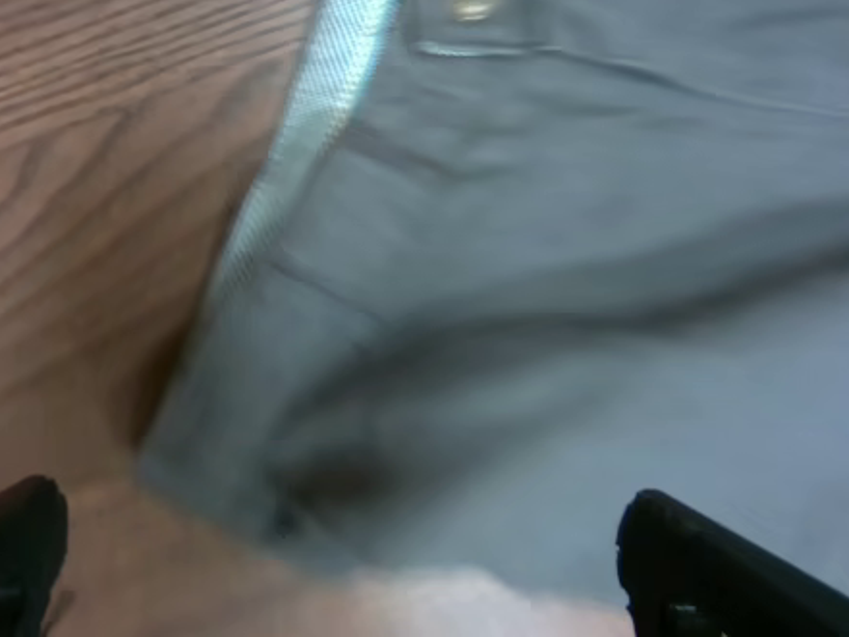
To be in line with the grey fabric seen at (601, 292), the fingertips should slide 98 millimeters to the right.
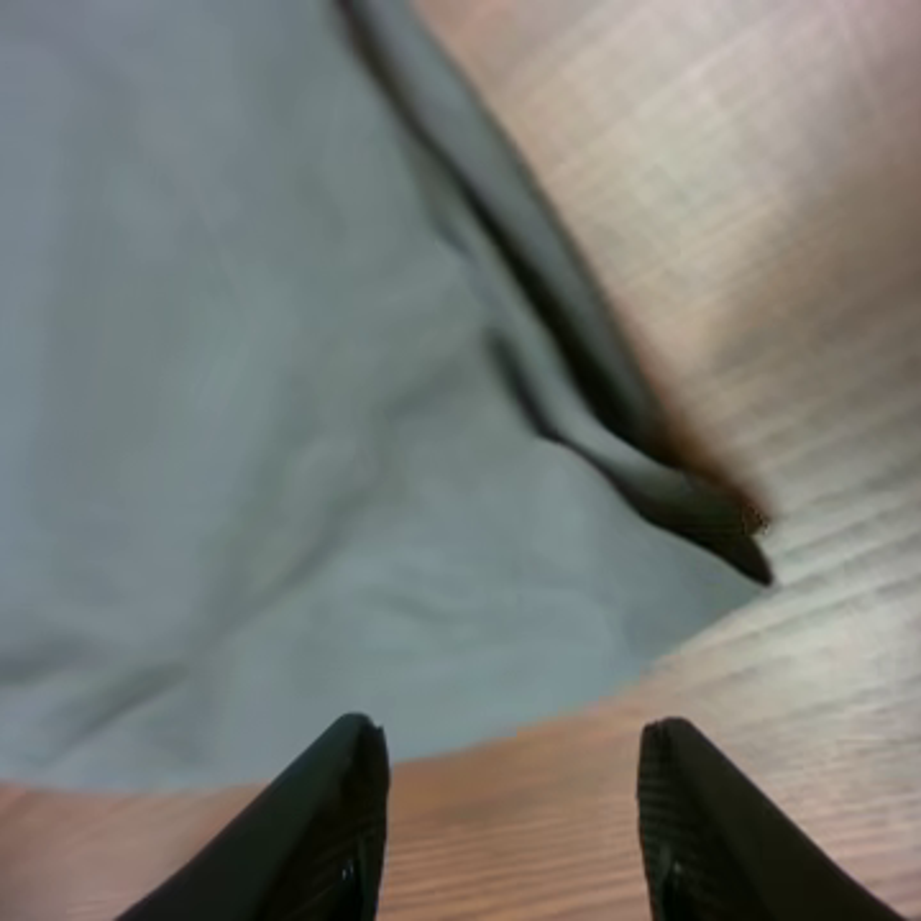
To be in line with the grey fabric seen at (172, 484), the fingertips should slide 111 millimeters to the left.
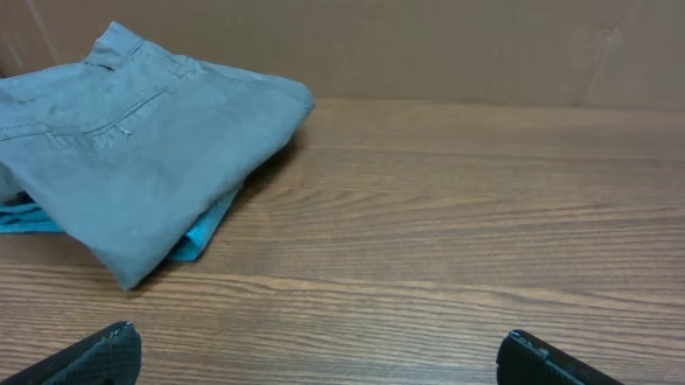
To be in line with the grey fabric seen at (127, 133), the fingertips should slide 175 millimeters to the left.
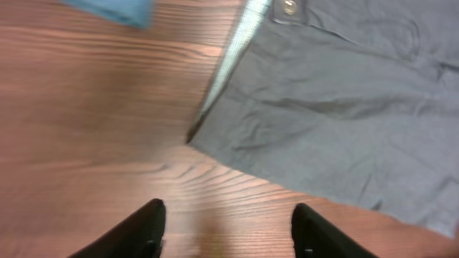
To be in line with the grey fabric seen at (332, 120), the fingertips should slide 147 millimeters to the right.
